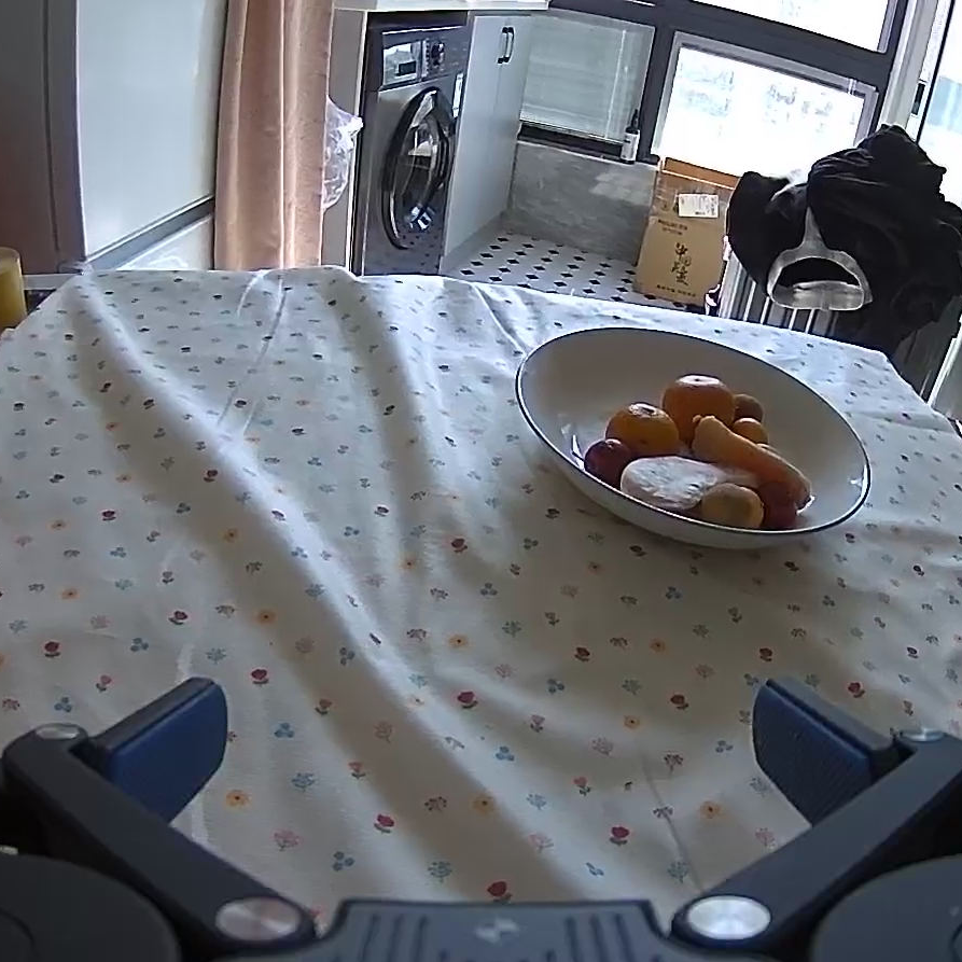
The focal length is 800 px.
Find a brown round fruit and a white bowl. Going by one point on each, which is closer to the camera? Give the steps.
Brown round fruit: pixel (612, 449), depth ≈ 41.5 cm
White bowl: pixel (576, 376), depth ≈ 48.3 cm
Compare the depths: 41.5 < 48.3
Closer to the camera: brown round fruit
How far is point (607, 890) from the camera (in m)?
0.247
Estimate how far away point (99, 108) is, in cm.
88.0
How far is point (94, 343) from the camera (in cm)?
47.6
